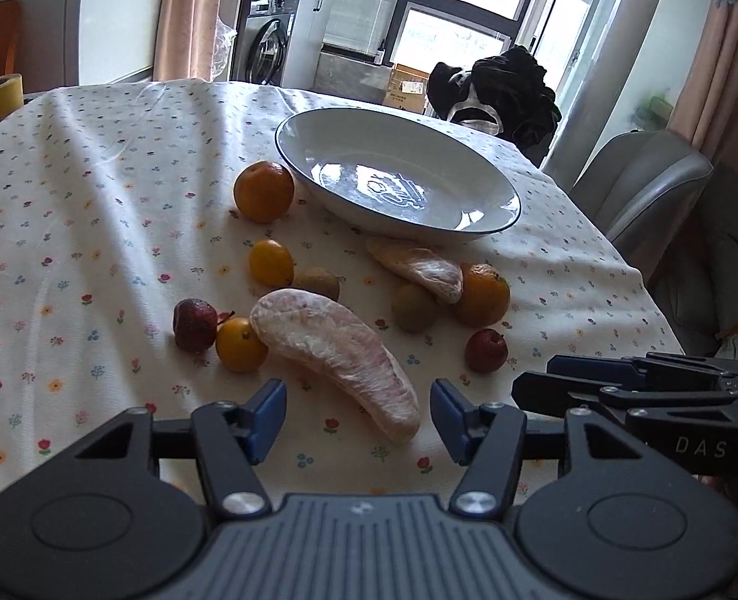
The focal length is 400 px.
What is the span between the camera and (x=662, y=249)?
1.056 m

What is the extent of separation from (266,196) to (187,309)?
10.6cm

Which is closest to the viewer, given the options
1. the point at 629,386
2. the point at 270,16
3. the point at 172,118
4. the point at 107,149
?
the point at 629,386

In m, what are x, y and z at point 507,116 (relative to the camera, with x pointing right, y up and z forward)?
(0.435, 0.570, 1.093)

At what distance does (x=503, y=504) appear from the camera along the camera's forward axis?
0.059 metres

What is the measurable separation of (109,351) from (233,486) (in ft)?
0.460

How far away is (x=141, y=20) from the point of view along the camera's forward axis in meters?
0.751

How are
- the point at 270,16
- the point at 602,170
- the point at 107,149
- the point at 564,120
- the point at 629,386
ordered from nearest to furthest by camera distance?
the point at 629,386
the point at 107,149
the point at 602,170
the point at 564,120
the point at 270,16

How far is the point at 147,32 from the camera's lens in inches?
31.76

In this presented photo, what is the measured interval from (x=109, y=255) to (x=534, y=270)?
1.014ft

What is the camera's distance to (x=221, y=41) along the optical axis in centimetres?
112.6

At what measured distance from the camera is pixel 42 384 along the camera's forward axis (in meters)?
0.136

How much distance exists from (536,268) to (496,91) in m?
1.019

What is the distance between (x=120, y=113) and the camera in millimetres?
336

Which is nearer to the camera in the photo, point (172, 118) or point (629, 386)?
point (629, 386)

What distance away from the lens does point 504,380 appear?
21.8 cm

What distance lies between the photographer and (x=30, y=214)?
0.657 feet

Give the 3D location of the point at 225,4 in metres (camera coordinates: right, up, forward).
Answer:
(-0.556, 1.157, 1.157)

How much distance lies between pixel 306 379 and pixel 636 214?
37.03 inches

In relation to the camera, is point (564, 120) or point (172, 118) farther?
point (564, 120)

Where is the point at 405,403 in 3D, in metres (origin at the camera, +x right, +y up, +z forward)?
(0.016, -0.046, 0.170)

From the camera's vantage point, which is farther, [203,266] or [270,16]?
[270,16]

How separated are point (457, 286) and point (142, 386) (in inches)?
6.67
